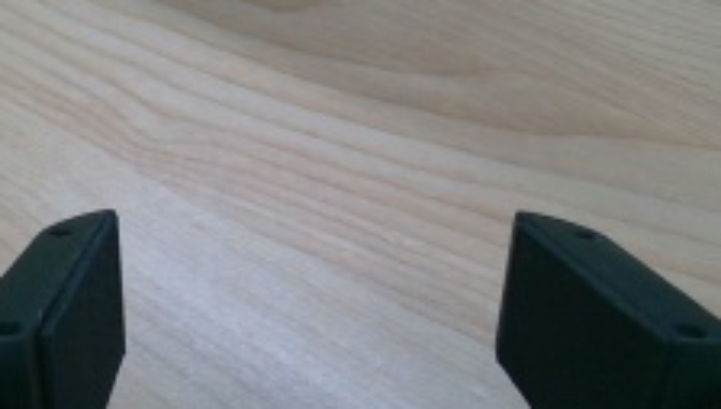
farther item, the surface at (545, 75) vs the surface at (590, 339) = the surface at (545, 75)
farther item, the surface at (162, 259) vs the surface at (355, 136) = the surface at (355, 136)
farther item, the surface at (214, 368) vs the surface at (43, 27) = the surface at (43, 27)
depth to the surface at (616, 207) = 17.2 cm
est. distance the surface at (214, 368) to the surface at (616, 207) = 10.0 cm
3D dist the surface at (545, 75) to the surface at (590, 339) = 12.6 cm
direct distance the surface at (162, 259)–the surface at (355, 136) = 5.8 cm
